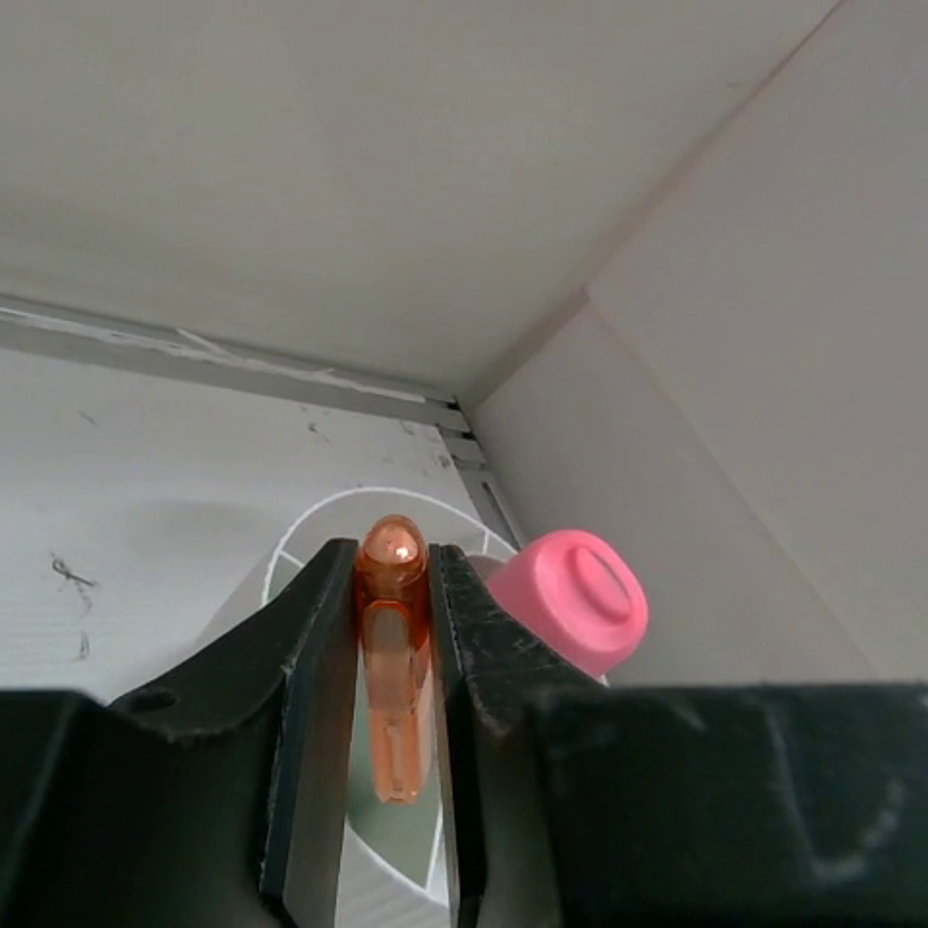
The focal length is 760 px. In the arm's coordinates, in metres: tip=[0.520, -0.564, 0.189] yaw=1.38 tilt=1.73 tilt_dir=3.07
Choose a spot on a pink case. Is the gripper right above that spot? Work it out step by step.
Pink case: at (565, 588)
Where the gripper would land: (84, 855)
Offset right in the picture ≈ 0.064 m
Offset up in the picture ≈ 0.034 m
Picture right, in the arm's axes = (cos(yaw), sin(yaw)) = (cos(1.38), sin(1.38)) = (0.190, 0.982)
Picture up, in the arm's axes = (-sin(yaw), cos(yaw)) = (-0.982, 0.190)
Move = offset right × picture right + offset up × picture up = 0.064 × (0.190, 0.982) + 0.034 × (-0.982, 0.190) = (-0.021, 0.069) m
New position = tip + move = (0.520, -0.564) + (-0.021, 0.069) = (0.499, -0.495) m
Length of the move = √((-0.021)² + 0.069²) = 0.072 m
Lined up (within 0.02 m)? 0.072 ≥ 0.02, so no
